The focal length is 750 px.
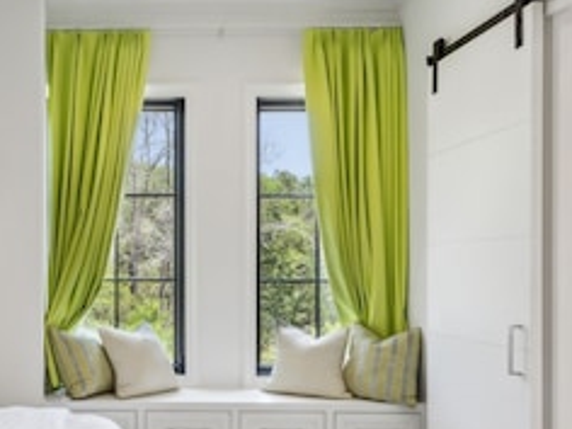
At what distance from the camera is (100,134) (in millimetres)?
4138

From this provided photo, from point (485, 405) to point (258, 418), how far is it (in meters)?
1.11

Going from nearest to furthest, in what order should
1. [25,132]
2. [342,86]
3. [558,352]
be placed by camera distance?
[558,352], [25,132], [342,86]

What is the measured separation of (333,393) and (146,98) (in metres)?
2.01

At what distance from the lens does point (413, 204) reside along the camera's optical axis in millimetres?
4453

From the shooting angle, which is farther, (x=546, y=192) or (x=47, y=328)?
(x=47, y=328)

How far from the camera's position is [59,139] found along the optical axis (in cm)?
409

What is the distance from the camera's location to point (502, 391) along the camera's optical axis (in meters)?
3.41

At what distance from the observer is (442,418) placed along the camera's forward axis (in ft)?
13.0

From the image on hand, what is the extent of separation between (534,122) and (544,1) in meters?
0.47

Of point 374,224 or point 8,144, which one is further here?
point 374,224

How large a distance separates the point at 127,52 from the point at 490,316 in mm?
2309

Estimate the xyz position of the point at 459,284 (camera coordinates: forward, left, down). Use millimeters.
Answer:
(3840, -770, 343)

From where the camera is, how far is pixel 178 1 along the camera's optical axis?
4.36m

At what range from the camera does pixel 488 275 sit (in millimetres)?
3568

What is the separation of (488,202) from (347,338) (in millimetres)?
1208

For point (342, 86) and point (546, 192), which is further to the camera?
point (342, 86)

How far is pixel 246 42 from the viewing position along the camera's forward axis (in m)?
4.56

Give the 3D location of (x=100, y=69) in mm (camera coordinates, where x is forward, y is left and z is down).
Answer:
(4177, 1040, -818)

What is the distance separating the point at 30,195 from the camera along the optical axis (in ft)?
12.3

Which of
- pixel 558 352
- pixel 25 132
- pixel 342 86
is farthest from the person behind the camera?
pixel 342 86

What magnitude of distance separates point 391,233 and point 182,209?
3.85 ft

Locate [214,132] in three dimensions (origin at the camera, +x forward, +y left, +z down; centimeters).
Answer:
(449, 44, -48)
